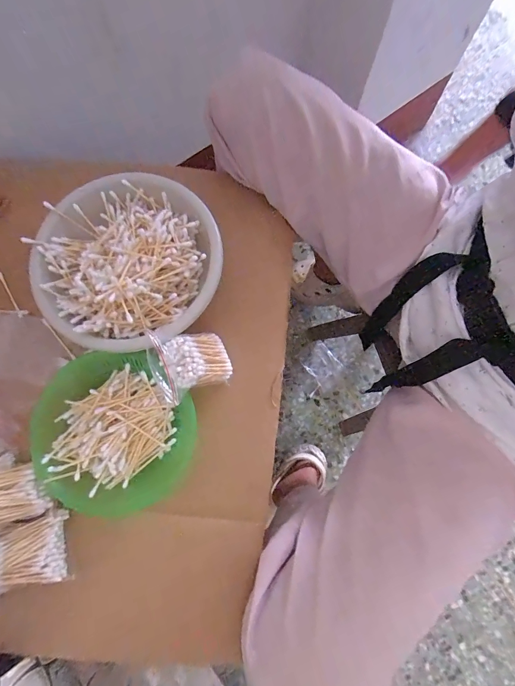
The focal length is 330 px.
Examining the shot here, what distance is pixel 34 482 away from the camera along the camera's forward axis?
0.337 metres

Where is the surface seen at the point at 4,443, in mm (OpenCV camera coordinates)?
(-275, 109, 362)

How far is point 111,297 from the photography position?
31.7 centimetres

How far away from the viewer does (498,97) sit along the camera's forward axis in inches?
39.94

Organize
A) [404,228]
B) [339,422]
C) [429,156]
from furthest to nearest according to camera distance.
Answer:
[429,156], [339,422], [404,228]

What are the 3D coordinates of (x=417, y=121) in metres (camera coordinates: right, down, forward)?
(0.470, -0.650, 0.979)

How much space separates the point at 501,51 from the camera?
107.0 centimetres

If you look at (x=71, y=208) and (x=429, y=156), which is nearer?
(x=71, y=208)

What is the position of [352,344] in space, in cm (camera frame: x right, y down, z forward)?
(24.8, 0.4, 86.8)

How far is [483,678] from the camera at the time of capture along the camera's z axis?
2.373 ft

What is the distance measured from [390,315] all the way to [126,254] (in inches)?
13.85

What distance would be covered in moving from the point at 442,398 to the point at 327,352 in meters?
0.475

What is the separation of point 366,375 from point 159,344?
24.86 inches

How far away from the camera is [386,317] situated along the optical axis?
48.3cm

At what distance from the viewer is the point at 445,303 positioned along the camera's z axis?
1.218ft

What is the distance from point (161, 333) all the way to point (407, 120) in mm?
1046

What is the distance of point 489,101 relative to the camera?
39.84 inches

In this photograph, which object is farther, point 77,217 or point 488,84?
point 488,84

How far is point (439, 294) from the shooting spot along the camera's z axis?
0.378m

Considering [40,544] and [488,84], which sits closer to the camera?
[40,544]

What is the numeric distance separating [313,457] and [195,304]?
0.505m

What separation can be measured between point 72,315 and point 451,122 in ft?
3.875

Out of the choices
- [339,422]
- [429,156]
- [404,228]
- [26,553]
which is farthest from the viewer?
[429,156]
